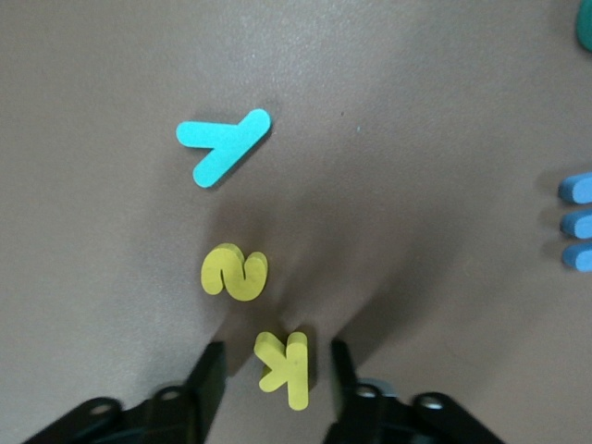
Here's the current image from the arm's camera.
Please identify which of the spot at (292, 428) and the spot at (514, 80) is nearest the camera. the spot at (514, 80)
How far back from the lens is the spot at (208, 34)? 123 millimeters
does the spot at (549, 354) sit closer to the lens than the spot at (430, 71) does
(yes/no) no
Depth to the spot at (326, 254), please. 142 millimeters
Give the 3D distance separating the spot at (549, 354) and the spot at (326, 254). 105 millimeters
